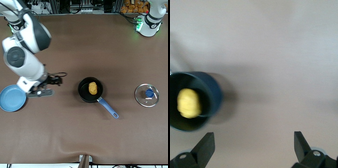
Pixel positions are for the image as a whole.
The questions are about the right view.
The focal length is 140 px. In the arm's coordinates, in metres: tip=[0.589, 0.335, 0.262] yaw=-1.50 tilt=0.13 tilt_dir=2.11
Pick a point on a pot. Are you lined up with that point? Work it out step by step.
Pot: at (216, 95)
Spot straight below the gripper: (269, 88)
Offset right in the image ~ -0.148 m
Offset up in the image ~ -0.011 m
Image right, in the arm's axes = (cos(yaw), sin(yaw)) = (cos(-1.50), sin(-1.50)) = (0.071, -0.997)
Image up, in the arm's axes = (-sin(yaw), cos(yaw)) = (0.997, 0.071)
Move = offset right * image right + offset up * image up = -0.148 * (0.071, -0.997) + (-0.011) * (0.997, 0.071) = (-0.021, 0.147) m
Goal = tip + move = (0.589, 0.335) + (-0.021, 0.147) = (0.568, 0.482) m
Distance to move = sqrt((-0.021)**2 + 0.147**2) = 0.148 m
Lined up (within 0.02 m)? 0.148 >= 0.02, so no
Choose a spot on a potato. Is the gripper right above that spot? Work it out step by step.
Potato: at (189, 102)
Spot straight below the gripper: (269, 88)
Offset right in the image ~ -0.234 m
Offset up in the image ~ -0.034 m
Image right, in the arm's axes = (cos(yaw), sin(yaw)) = (cos(-1.50), sin(-1.50)) = (0.071, -0.997)
Image up, in the arm's axes = (-sin(yaw), cos(yaw)) = (0.997, 0.071)
Move = offset right * image right + offset up * image up = -0.234 * (0.071, -0.997) + (-0.034) * (0.997, 0.071) = (-0.051, 0.231) m
Goal = tip + move = (0.589, 0.335) + (-0.051, 0.231) = (0.538, 0.566) m
Distance to move = sqrt((-0.051)**2 + 0.231**2) = 0.237 m
Lined up (within 0.02 m)? 0.237 >= 0.02, so no
